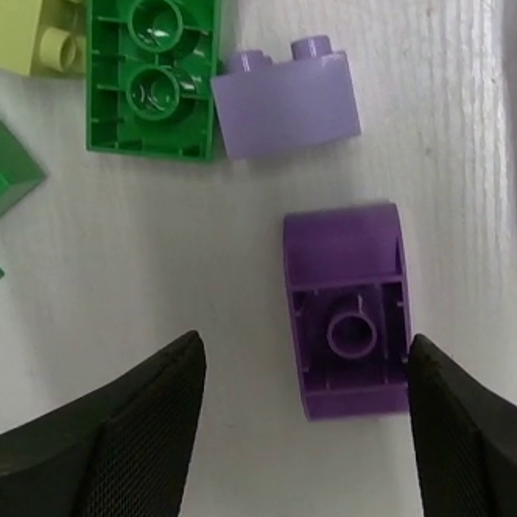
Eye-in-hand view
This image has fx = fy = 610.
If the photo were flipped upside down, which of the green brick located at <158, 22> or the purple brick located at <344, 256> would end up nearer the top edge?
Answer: the purple brick
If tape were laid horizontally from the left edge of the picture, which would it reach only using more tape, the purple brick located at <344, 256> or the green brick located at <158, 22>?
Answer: the purple brick
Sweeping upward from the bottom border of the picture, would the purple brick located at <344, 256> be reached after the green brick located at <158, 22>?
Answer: no
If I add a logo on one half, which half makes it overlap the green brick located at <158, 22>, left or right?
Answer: left
